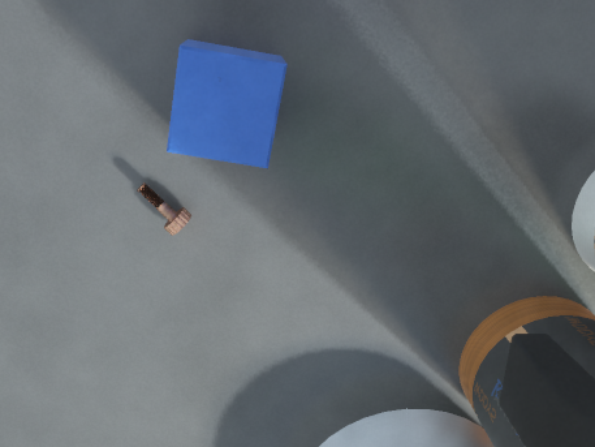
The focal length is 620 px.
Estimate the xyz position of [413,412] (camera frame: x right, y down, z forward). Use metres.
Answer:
(0.045, 0.073, 0.241)

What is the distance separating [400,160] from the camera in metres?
0.210

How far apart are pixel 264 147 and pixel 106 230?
7.0 cm

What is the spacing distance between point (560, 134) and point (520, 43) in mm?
34

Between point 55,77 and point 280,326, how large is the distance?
0.115m

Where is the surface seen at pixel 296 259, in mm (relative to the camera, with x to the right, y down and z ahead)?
(-1, 13, 218)

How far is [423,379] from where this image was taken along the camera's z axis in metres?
0.240

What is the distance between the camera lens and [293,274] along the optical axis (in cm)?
22.0

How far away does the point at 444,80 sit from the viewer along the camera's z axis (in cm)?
20.2

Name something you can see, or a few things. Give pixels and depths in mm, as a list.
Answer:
- bolt (166, 210): 201 mm
- block (225, 103): 170 mm

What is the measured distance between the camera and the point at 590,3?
0.650ft

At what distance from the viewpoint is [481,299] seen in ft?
0.754

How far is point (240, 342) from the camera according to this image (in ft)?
0.747

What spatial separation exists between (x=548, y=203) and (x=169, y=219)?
0.424ft

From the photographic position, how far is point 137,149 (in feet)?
0.658
